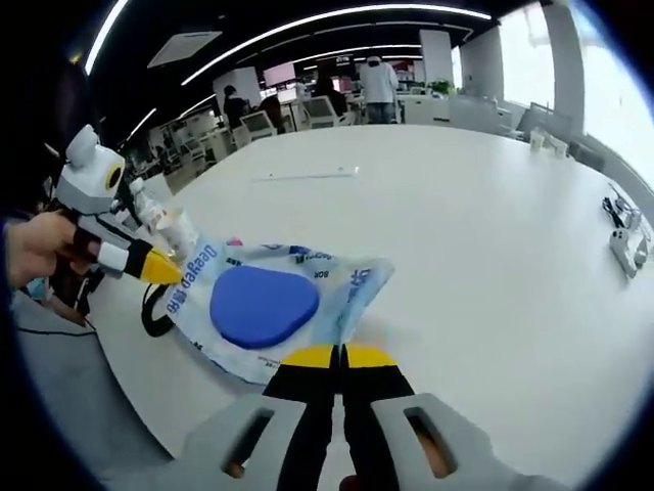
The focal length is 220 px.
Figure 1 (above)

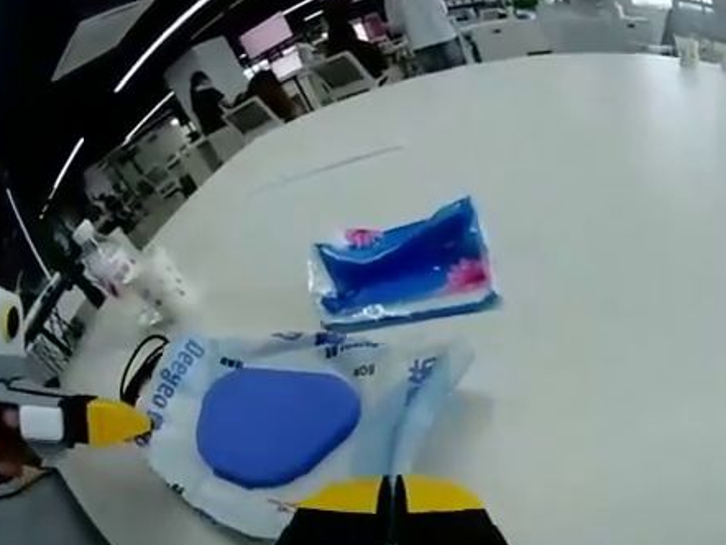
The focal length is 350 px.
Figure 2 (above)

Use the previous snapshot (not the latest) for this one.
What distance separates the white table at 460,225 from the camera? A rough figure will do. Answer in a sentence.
From the lens, the white table at 460,225 is about 285mm away.
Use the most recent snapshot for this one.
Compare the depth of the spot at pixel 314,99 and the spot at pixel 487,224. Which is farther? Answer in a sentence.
Between the spot at pixel 314,99 and the spot at pixel 487,224, the object deeper in the scene is the spot at pixel 314,99.
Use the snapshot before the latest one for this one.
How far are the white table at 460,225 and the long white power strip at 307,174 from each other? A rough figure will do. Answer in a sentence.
The Euclidean distance from the white table at 460,225 to the long white power strip at 307,174 measures 372mm.
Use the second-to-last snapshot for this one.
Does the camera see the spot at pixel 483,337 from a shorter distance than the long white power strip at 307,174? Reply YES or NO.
YES
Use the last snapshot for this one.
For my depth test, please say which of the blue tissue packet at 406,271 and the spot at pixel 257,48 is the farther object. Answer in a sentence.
Ranking the blue tissue packet at 406,271 and the spot at pixel 257,48 by depth, the farther comes out as the spot at pixel 257,48.
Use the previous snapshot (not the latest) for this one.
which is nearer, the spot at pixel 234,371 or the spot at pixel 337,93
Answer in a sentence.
Looking at the spot at pixel 234,371 and the spot at pixel 337,93, the camera sits closer to the spot at pixel 234,371.
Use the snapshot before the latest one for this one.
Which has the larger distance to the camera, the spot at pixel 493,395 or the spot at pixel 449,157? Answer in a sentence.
Of the pair the spot at pixel 493,395 and the spot at pixel 449,157, the one farther out is the spot at pixel 449,157.
